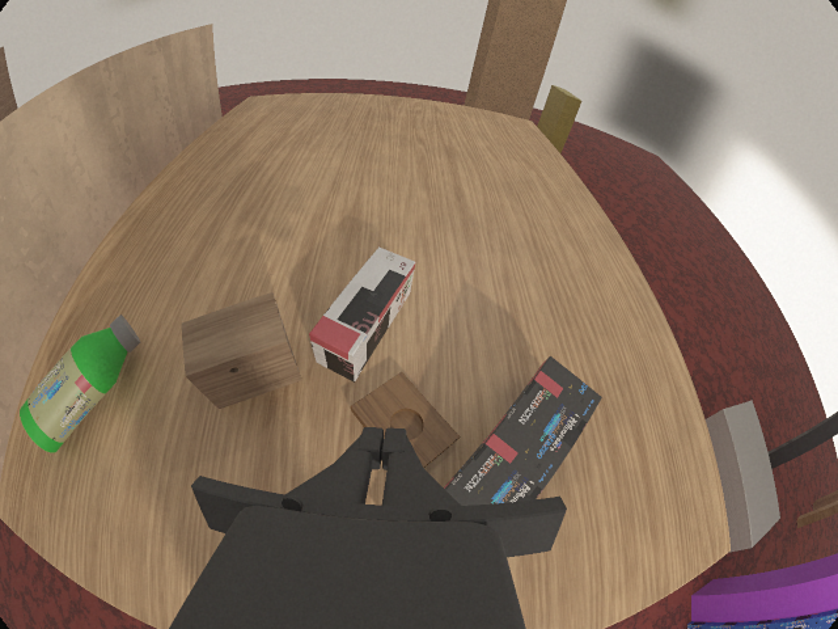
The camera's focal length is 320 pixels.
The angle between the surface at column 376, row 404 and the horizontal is 0°.
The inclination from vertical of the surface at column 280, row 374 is 0°.
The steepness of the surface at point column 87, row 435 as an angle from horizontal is 0°.
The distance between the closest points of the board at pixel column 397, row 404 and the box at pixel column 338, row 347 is 16mm.
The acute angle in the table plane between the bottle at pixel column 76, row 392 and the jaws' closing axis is 56°.
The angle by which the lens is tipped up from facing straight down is 38°.
